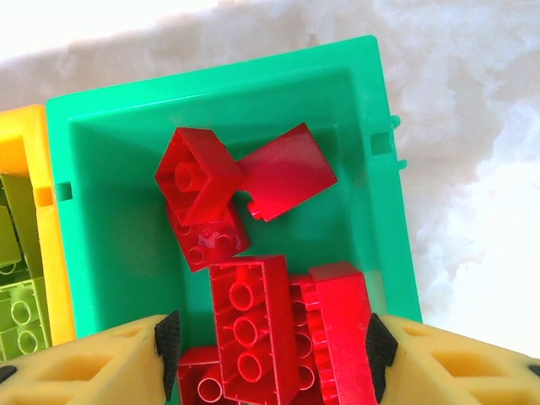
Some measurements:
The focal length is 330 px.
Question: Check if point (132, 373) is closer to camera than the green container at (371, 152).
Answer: yes

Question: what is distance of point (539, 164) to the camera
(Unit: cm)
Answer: approx. 16.9 cm

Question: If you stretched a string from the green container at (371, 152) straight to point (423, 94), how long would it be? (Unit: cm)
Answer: approx. 9.7 cm

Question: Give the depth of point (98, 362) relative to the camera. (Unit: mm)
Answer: approx. 70 mm

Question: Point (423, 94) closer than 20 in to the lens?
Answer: yes

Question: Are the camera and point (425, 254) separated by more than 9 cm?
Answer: yes

